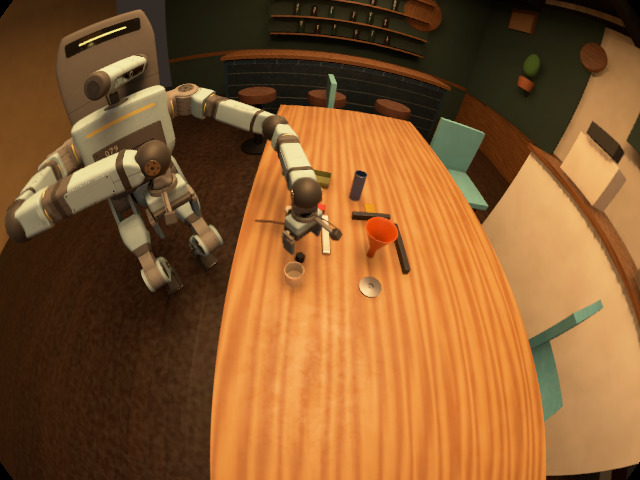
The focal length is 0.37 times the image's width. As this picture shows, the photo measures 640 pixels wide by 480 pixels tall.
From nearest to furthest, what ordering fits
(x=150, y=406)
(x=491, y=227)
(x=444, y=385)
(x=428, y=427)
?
(x=428, y=427) < (x=444, y=385) < (x=150, y=406) < (x=491, y=227)

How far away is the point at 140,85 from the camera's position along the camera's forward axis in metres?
0.595

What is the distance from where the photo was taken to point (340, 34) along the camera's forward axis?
3.120m

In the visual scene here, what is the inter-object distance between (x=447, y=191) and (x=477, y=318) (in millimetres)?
748

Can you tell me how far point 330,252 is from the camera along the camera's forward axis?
793mm

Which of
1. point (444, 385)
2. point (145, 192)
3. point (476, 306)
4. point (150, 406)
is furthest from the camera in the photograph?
point (150, 406)

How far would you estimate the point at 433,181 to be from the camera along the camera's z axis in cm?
120.8

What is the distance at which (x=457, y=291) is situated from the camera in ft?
2.497

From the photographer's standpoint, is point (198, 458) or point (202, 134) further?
point (202, 134)

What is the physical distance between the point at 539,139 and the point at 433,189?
10.597 ft

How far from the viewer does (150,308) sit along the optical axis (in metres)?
1.269

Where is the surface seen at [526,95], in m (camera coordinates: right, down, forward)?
(3.421, -2.394, 2.265)

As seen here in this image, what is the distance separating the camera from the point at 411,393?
529mm

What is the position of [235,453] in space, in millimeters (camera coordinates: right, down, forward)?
(-210, 530, 384)

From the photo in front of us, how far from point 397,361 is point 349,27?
4859mm

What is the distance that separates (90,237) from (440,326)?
2.795 m

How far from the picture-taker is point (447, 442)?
0.424m

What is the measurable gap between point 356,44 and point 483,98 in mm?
2773

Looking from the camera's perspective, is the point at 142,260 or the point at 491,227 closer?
the point at 142,260

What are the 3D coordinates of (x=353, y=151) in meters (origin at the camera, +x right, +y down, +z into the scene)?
(0.195, -0.514, 1.289)

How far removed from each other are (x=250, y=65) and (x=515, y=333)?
11.564ft

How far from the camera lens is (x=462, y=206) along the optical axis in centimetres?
110.1

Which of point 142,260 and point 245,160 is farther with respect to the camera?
point 245,160
